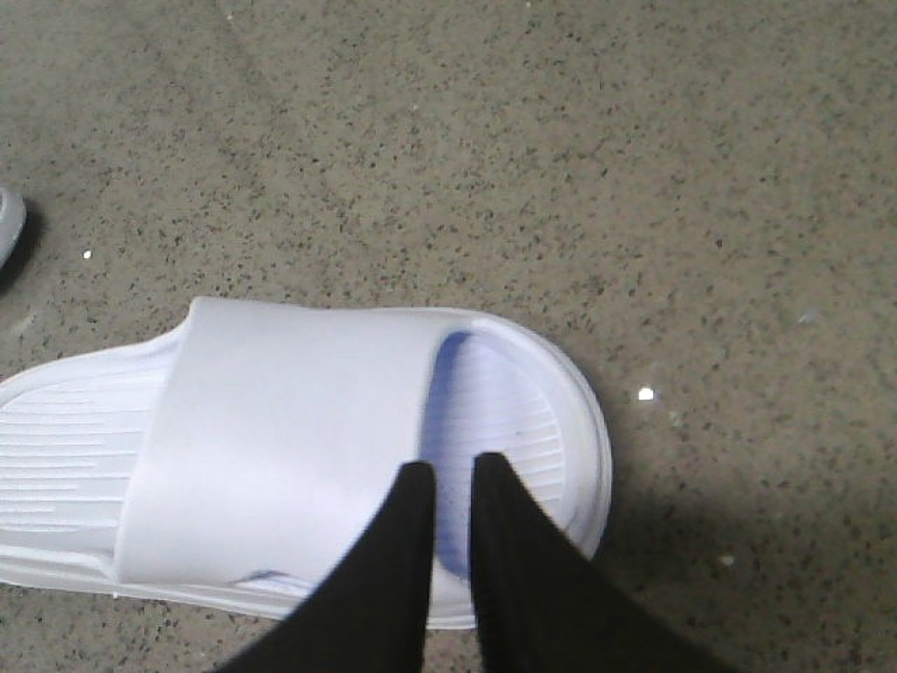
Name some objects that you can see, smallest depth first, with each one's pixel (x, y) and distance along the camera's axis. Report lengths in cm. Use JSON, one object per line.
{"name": "white object", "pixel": [229, 459], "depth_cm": 18.2}
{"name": "white object", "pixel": [11, 204], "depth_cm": 33.9}

